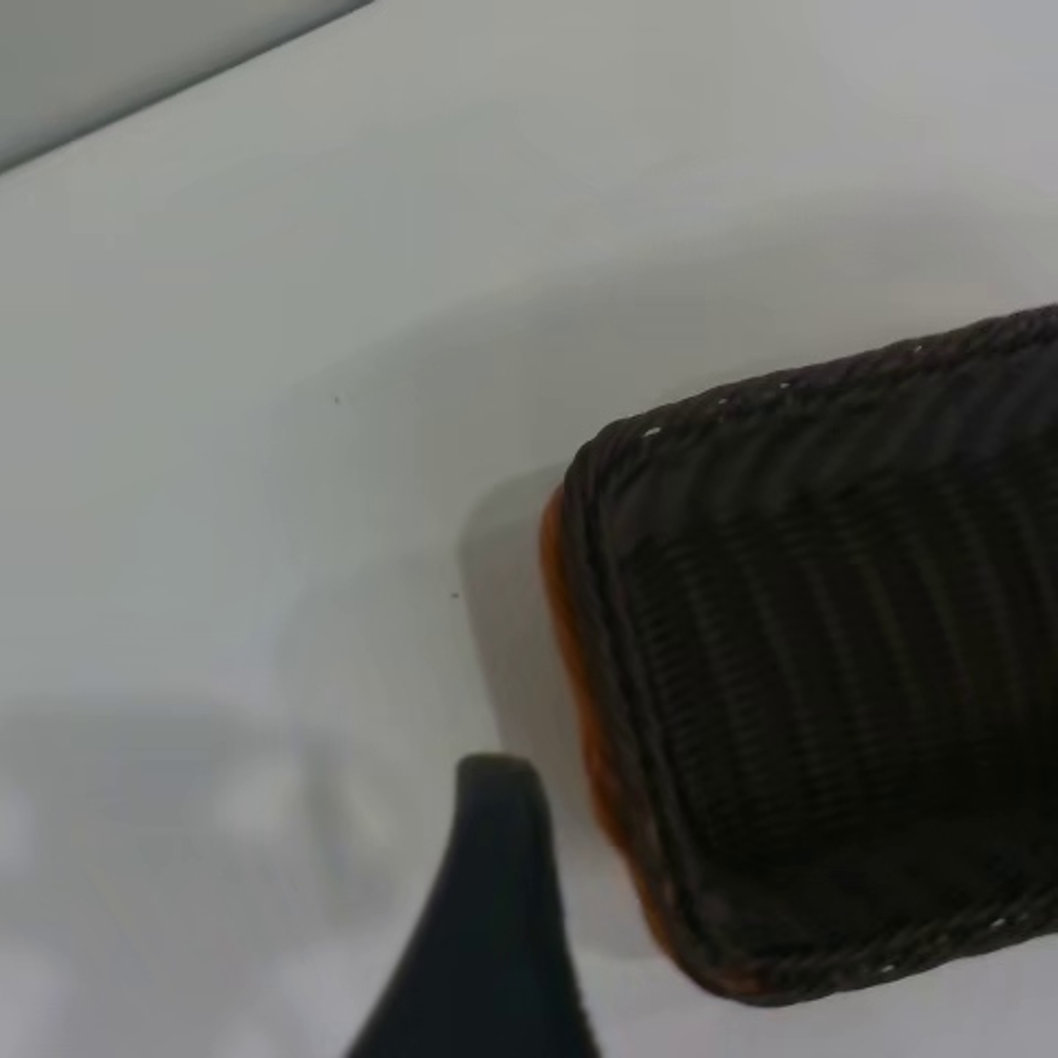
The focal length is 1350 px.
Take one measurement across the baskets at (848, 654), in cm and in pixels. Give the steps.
Actual span ≈ 20.1 cm
Endpoints: (785, 371), (919, 971)
Apparent span = √((919 - 785)² + (971 - 371)²) = 615 px
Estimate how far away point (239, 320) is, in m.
0.602
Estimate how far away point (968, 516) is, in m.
0.551
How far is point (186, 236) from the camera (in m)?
0.606
